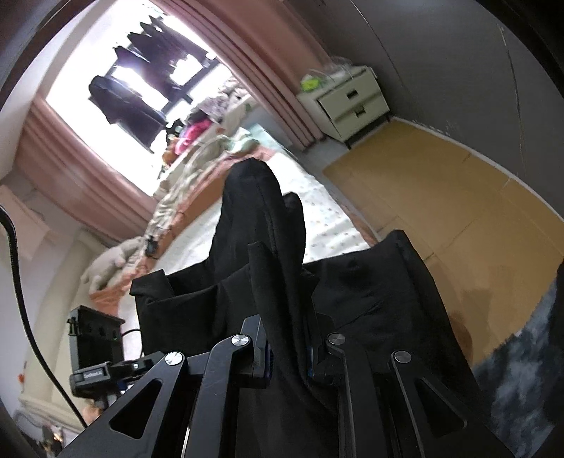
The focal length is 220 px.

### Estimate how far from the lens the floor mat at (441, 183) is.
Close to 72 centimeters.

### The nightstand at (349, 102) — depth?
100 centimeters.

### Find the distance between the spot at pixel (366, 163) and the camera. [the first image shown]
I'd say 109 centimeters.

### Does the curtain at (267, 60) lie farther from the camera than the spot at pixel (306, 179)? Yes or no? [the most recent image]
Yes

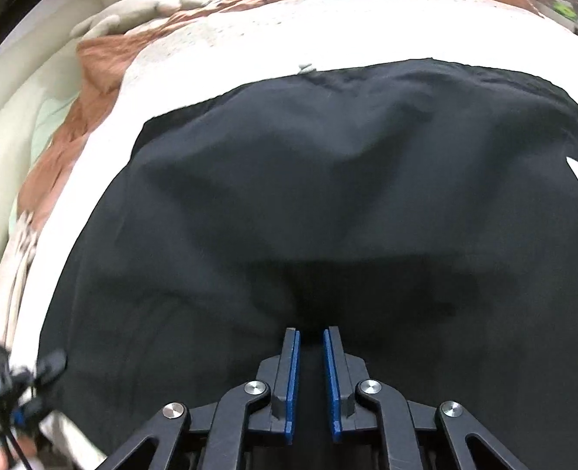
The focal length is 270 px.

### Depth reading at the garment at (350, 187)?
Its depth is about 13 centimeters.

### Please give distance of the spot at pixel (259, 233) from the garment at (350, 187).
5 centimeters or so.

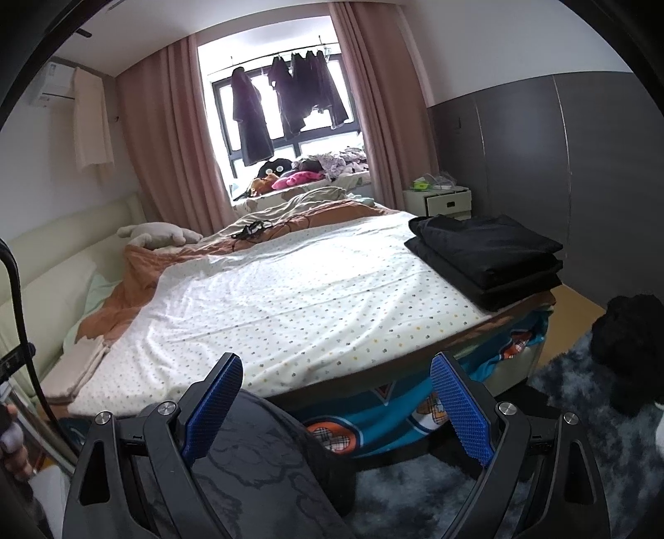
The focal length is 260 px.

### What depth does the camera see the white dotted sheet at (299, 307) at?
Approximately 58 centimeters.

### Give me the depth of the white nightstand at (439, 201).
About 162 centimeters from the camera.

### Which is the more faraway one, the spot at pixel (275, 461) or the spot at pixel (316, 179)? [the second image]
Probably the spot at pixel (316, 179).

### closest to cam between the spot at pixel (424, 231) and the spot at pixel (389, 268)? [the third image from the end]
It looks like the spot at pixel (389, 268) is nearer.

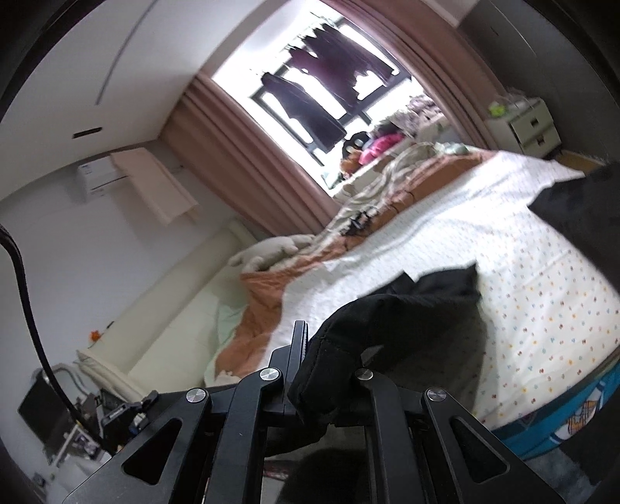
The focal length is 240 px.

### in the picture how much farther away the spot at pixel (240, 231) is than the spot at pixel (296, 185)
About 31 centimeters.

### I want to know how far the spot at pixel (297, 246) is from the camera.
It's about 163 centimeters away.

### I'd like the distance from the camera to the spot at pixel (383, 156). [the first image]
About 103 centimeters from the camera.

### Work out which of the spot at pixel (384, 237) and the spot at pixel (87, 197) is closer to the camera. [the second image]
The spot at pixel (384, 237).

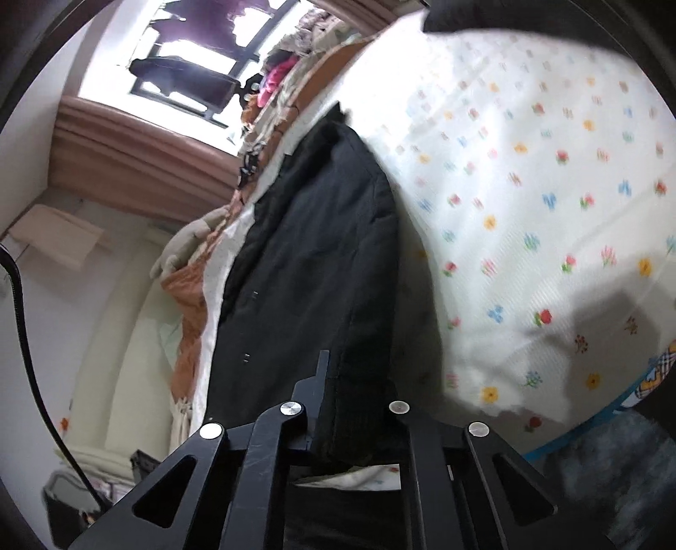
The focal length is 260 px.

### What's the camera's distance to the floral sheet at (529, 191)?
Approximately 9 centimeters.

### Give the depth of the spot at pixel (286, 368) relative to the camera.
Its depth is about 19 centimeters.

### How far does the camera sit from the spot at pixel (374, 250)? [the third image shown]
Around 81 centimeters.

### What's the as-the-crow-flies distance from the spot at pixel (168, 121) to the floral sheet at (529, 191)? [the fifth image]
Just about 277 centimeters.

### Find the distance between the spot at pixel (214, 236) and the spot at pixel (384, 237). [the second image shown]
Best guess: 9 centimeters.

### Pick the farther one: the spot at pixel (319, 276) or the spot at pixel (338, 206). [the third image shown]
the spot at pixel (338, 206)

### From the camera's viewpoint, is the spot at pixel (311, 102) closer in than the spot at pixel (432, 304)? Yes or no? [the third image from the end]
No

